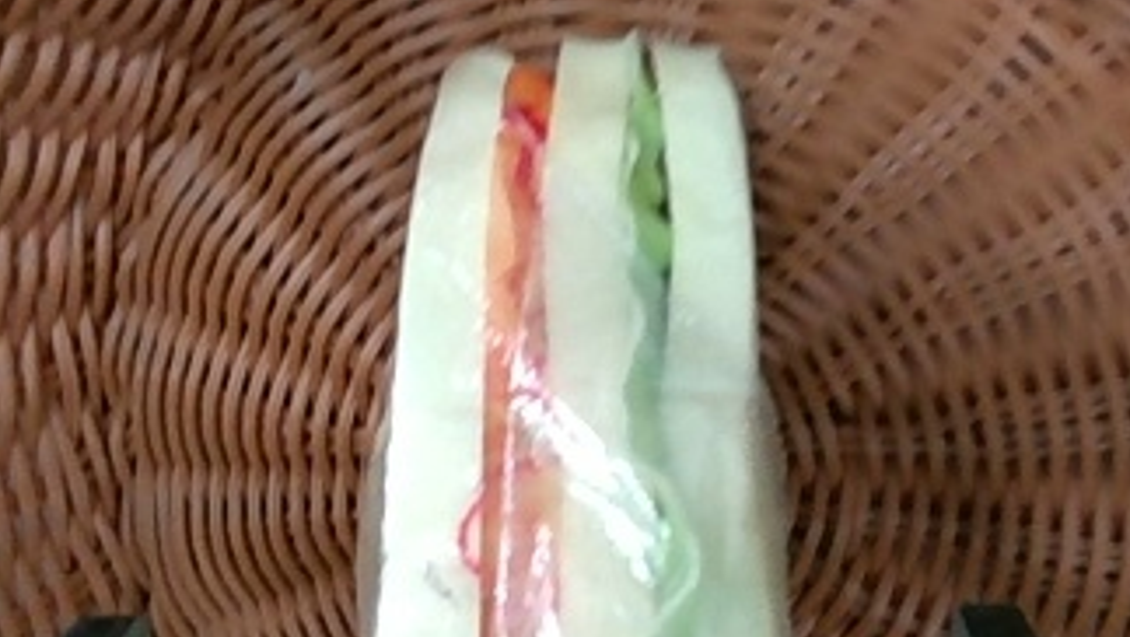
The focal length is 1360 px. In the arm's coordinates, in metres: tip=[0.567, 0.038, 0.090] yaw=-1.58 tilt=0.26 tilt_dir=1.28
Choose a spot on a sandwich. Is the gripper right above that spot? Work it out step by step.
Sandwich: at (565, 537)
Where the gripper would land: (551, 555)
Offset right in the image ≈ 0.001 m
Offset up in the image ≈ 0.001 m
Image right, in the arm's axes = (cos(yaw), sin(yaw)) = (cos(-1.58), sin(-1.58)) = (-0.009, -1.000)
Image up, in the arm's axes = (-sin(yaw), cos(yaw)) = (1.000, -0.009)
Move = offset right × image right + offset up × image up = 0.001 × (-0.009, -1.000) + 0.001 × (1.000, -0.009) = (0.001, -0.001) m
New position = tip + move = (0.567, 0.038) + (0.001, -0.001) = (0.568, 0.037) m
Length of the move = √(0.001² + (-0.001)²) = 0.001 m
Lined up (within 0.02 m)? 0.001 < 0.02, so yes
